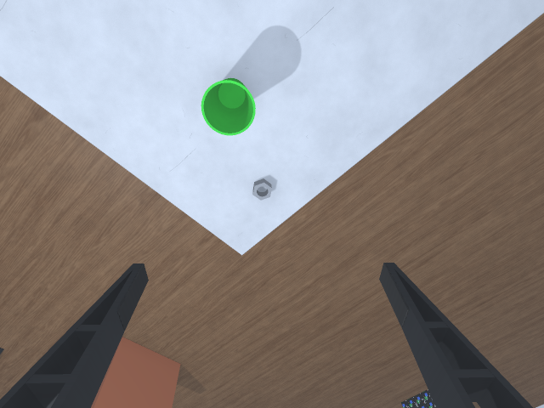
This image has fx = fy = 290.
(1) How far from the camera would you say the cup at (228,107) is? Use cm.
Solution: about 46.2 centimeters
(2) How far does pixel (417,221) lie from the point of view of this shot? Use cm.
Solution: about 172.5 centimeters
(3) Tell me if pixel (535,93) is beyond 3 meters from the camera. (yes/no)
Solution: no
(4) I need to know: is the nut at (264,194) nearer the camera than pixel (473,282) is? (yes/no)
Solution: yes
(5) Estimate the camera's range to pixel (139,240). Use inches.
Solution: about 64.4 inches
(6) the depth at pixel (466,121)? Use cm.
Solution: about 143.4 centimeters
